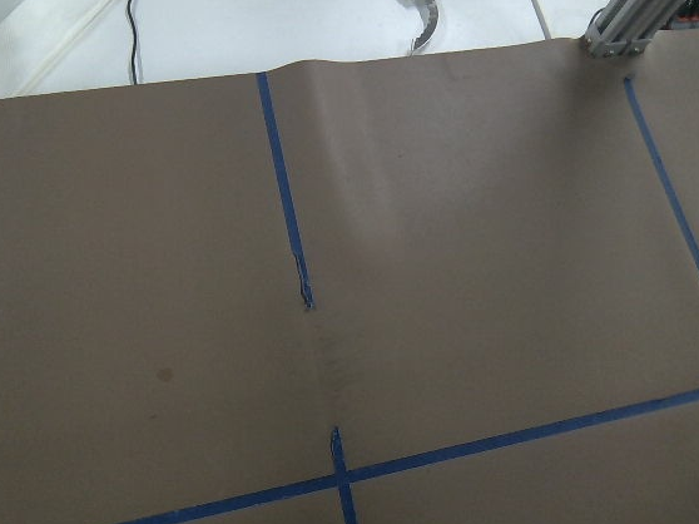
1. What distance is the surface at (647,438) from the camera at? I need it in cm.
52.2 centimeters
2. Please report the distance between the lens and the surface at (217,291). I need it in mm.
519 millimeters
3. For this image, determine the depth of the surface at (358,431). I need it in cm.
49.3 centimeters
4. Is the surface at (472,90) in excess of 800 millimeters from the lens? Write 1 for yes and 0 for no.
0
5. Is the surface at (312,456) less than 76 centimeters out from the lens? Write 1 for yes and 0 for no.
1
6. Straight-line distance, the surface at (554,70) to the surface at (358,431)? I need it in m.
0.443 meters
